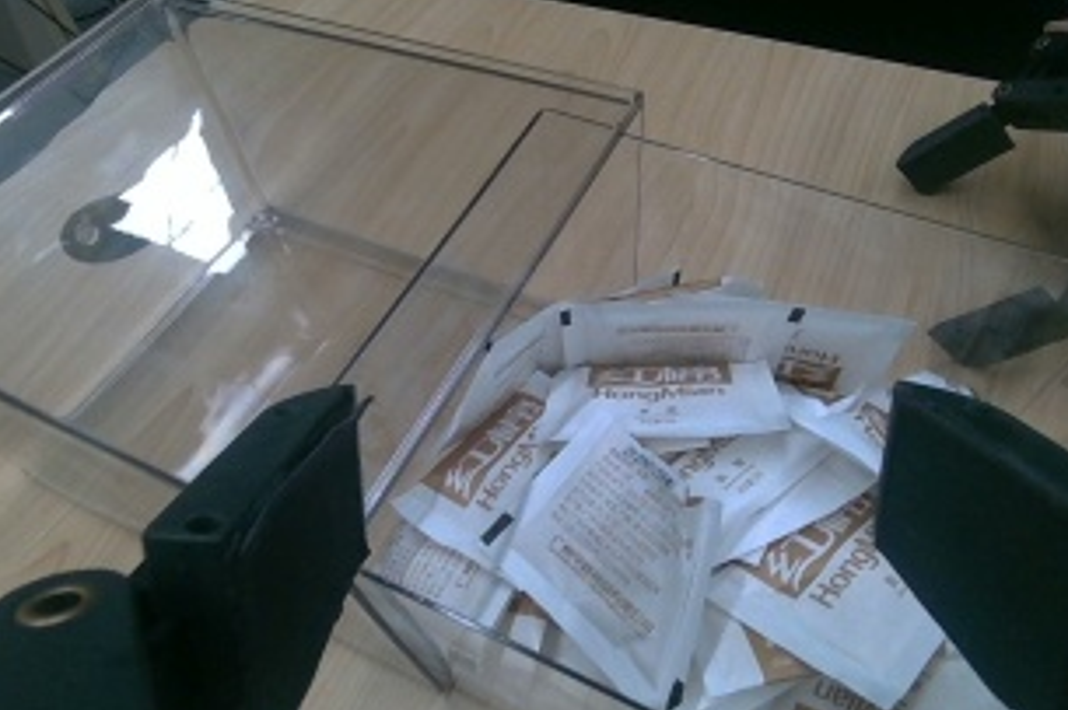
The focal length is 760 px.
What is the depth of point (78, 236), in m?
0.270
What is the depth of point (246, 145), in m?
0.318
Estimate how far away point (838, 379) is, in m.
0.233
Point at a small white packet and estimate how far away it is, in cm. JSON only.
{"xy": [824, 599], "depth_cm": 17.7}
